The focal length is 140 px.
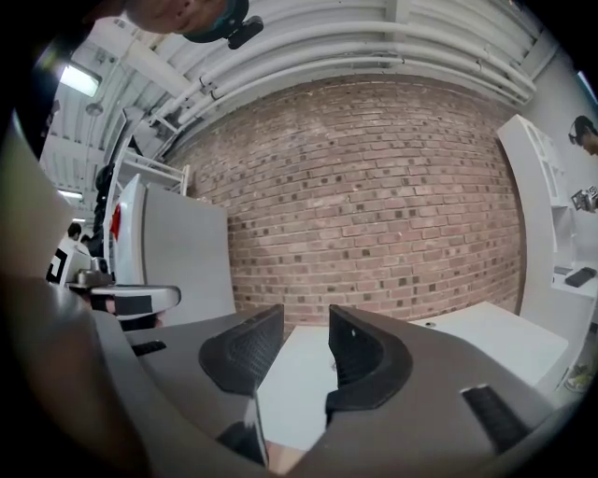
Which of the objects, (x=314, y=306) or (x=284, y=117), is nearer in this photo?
(x=314, y=306)

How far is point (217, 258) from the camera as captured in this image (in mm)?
714

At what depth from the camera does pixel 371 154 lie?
2.232ft

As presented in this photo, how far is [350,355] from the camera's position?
7.1 centimetres

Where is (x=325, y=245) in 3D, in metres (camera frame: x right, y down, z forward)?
(0.109, 0.037, 0.733)

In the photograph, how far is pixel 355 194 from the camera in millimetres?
700

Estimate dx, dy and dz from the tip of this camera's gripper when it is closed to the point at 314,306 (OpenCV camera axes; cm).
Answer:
(6.0, 32.8, 62.9)

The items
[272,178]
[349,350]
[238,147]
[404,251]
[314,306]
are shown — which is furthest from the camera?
[238,147]

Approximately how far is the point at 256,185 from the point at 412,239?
3.140 ft

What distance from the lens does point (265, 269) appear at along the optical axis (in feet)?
2.68

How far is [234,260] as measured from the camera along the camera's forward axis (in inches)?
34.65

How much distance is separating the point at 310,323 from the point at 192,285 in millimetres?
648

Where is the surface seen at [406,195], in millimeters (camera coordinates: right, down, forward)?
(535, -223, 630)

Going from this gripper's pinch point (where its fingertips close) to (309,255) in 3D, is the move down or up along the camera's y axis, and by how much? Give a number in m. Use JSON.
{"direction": "down", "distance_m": 0.040}

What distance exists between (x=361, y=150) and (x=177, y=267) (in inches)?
42.78

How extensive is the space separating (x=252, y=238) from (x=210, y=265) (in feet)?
0.96

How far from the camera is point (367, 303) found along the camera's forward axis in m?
0.66

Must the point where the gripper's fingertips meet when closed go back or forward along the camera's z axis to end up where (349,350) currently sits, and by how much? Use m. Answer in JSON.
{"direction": "back", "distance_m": 0.034}

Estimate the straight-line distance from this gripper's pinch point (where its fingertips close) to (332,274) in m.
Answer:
0.65

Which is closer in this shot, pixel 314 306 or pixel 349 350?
pixel 349 350

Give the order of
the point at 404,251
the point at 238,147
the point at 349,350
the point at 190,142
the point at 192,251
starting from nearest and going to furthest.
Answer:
the point at 349,350, the point at 192,251, the point at 404,251, the point at 238,147, the point at 190,142

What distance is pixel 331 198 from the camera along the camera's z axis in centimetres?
73.2

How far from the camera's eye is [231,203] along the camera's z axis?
903 mm

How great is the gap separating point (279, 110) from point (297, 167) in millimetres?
568

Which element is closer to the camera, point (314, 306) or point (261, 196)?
point (314, 306)

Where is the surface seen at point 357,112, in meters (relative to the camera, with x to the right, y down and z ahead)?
(0.339, -0.813, 0.701)

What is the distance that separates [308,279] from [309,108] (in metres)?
1.13
